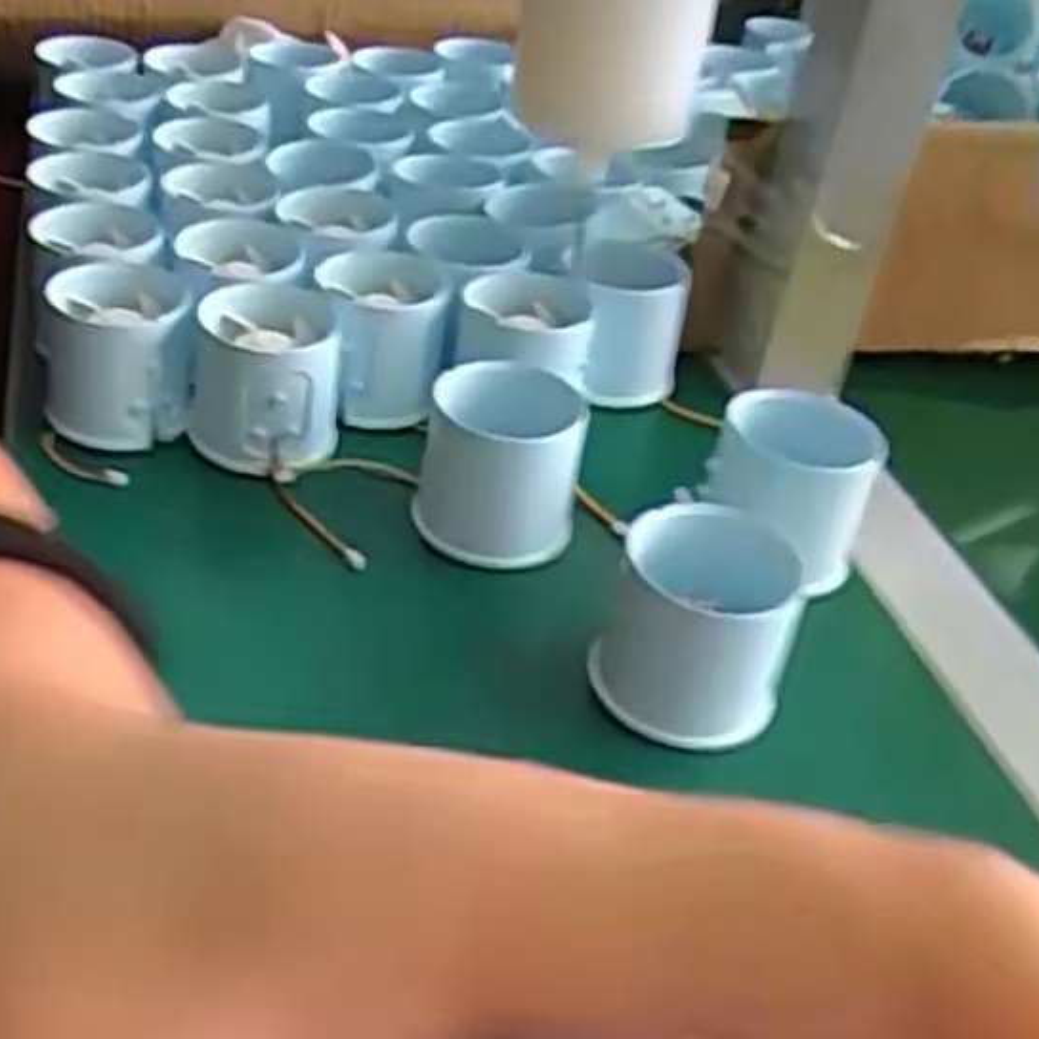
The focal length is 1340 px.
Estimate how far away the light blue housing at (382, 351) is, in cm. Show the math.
Edges: (382, 250), (382, 430)
Physical span ≈ 7.1 cm
Span in the image = 430 - 250 = 180 px
Depth = focal length · physical span / span in the image = 1340 · 7.1 / 180 = 52.9 cm
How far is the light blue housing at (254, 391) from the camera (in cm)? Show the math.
Edges: (262, 281), (262, 477)
Physical span ≈ 7.4 cm
Span in the image = 477 - 281 = 196 px
Depth = focal length · physical span / span in the image = 1340 · 7.4 / 196 = 50.6 cm
